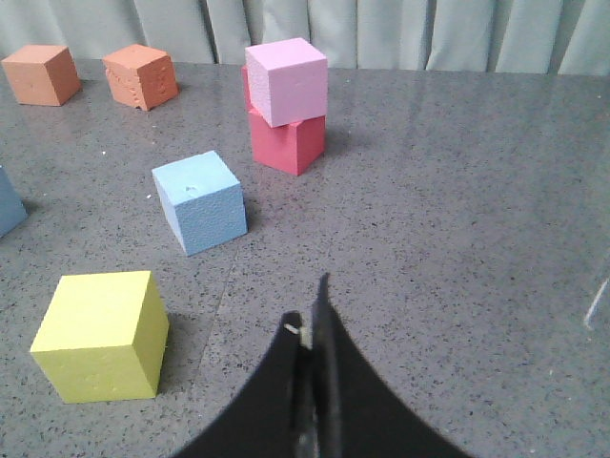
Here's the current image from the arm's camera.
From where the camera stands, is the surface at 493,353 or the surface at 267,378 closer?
The surface at 267,378.
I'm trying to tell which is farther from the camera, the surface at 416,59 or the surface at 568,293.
The surface at 416,59.
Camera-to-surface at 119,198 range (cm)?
48.5 cm.
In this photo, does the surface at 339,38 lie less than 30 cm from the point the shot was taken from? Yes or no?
No.
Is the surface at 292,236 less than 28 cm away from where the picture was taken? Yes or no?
No.
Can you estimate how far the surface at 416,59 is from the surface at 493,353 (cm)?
49.5 cm.
